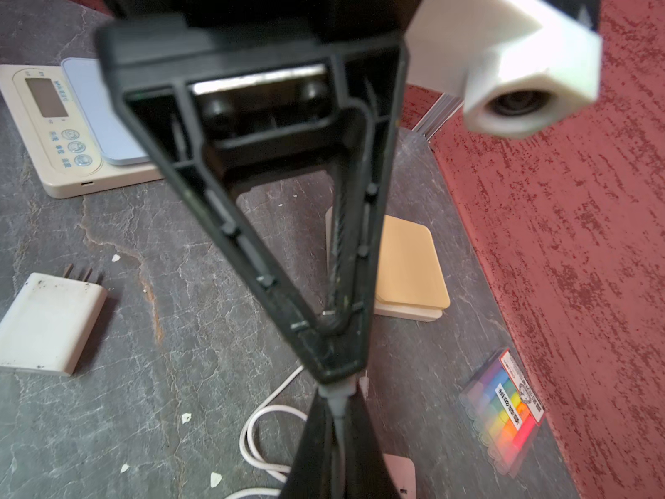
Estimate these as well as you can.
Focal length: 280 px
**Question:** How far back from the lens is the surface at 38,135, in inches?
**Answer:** 9.6in.

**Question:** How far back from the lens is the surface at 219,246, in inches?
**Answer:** 2.5in.

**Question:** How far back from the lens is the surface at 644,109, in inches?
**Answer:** 15.0in.

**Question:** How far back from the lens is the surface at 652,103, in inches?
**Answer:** 14.7in.

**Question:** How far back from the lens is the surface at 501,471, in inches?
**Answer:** 13.6in.

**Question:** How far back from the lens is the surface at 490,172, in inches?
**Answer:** 22.3in.

